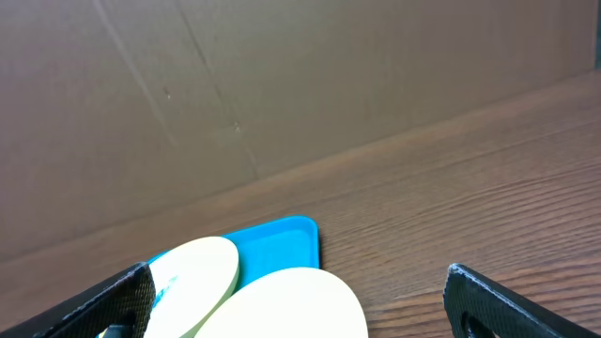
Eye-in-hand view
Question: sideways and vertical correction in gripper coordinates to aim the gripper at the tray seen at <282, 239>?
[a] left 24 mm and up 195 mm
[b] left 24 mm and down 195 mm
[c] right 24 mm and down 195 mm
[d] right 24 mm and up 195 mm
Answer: [b] left 24 mm and down 195 mm

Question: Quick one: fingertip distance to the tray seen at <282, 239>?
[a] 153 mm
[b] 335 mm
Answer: [b] 335 mm

